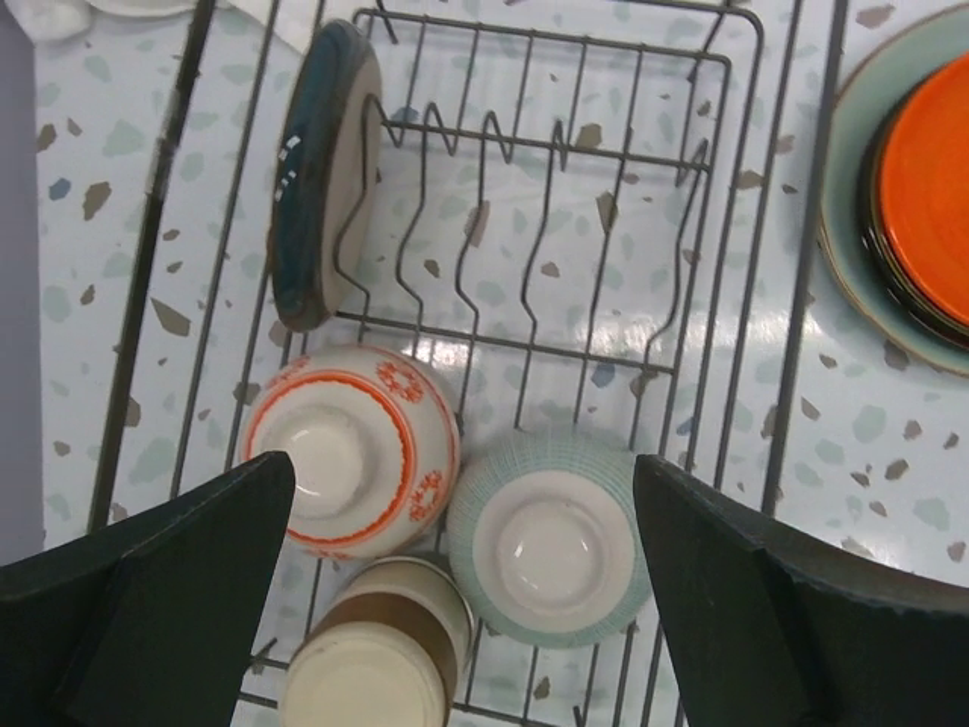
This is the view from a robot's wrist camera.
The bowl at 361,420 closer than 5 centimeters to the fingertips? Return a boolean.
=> false
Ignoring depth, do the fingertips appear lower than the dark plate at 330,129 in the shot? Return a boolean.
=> True.
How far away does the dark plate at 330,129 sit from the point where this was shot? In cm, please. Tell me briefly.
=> Roughly 21.9 centimeters from the viewpoint.
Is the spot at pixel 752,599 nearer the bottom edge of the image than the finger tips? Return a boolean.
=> True.
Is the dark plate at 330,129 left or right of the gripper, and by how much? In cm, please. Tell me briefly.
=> 5.2 centimeters left, more or less.
